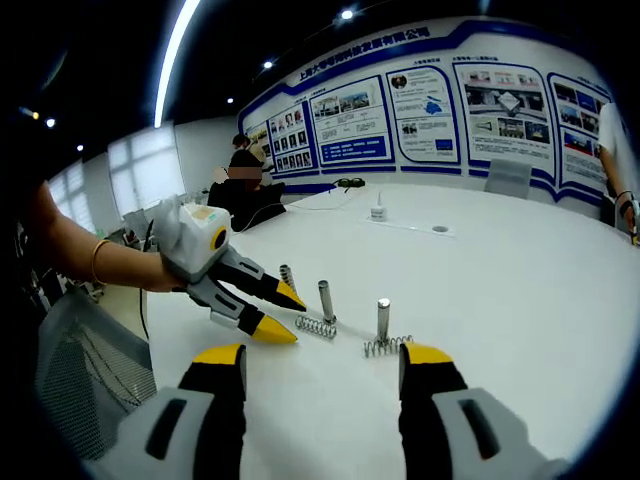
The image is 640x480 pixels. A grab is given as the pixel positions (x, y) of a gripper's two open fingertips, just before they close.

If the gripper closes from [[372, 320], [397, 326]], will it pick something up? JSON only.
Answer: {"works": true}

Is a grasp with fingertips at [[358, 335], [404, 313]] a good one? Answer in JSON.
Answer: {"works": true}

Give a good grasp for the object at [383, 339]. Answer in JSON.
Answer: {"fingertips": [[367, 332], [399, 318]]}

